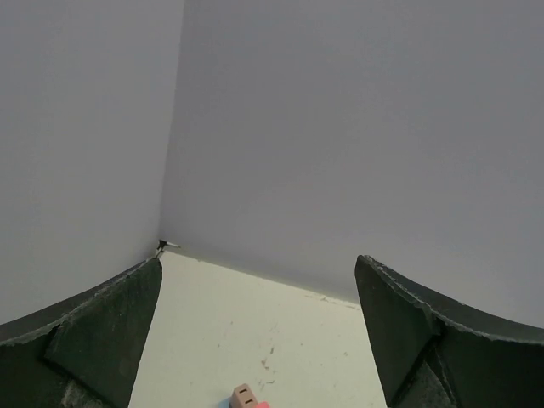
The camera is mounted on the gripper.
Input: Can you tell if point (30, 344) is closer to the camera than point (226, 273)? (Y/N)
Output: Y
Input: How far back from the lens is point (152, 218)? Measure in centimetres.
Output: 78.1
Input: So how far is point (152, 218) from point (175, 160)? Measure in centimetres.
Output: 14.8
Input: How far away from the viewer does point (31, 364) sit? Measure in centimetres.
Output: 6.8
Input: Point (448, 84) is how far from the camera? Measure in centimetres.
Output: 61.2
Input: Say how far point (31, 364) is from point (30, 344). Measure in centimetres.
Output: 0.4
